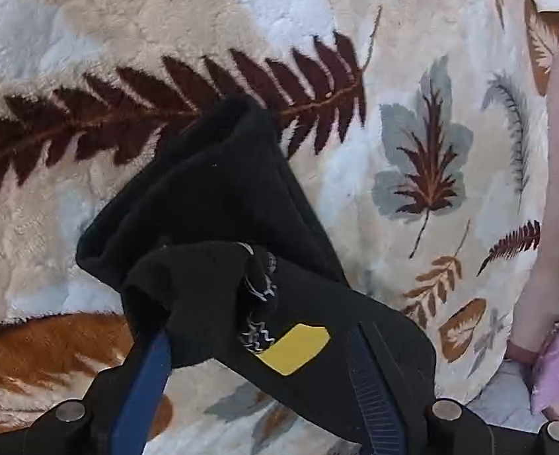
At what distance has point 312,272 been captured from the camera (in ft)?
0.74

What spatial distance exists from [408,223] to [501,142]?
170mm

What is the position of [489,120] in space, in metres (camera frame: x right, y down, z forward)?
(0.199, -0.100, 0.339)

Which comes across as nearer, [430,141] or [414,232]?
[430,141]

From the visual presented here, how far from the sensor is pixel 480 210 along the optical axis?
0.40m

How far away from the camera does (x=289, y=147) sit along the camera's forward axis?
0.20 m

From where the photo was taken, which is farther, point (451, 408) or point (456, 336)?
point (456, 336)

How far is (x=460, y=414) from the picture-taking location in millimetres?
70

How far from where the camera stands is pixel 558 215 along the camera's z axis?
0.54 metres

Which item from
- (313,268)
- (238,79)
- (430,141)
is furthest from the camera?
(430,141)

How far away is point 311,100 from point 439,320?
350 mm

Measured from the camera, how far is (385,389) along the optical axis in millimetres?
82

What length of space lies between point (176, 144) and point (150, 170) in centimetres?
1.4

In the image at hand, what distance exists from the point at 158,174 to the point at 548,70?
497 millimetres

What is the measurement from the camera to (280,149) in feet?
0.58

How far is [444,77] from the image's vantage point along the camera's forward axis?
26.7cm

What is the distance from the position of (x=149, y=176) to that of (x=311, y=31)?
10.0 centimetres

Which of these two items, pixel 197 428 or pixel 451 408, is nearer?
pixel 451 408

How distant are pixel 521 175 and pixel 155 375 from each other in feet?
1.67

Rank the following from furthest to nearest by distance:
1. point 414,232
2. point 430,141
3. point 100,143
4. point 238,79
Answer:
point 414,232, point 430,141, point 238,79, point 100,143

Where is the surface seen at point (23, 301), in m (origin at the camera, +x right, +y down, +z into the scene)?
(-0.100, 0.029, 0.135)

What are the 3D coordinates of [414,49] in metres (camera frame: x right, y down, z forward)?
(0.087, -0.113, 0.232)

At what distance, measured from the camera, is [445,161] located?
0.31 meters
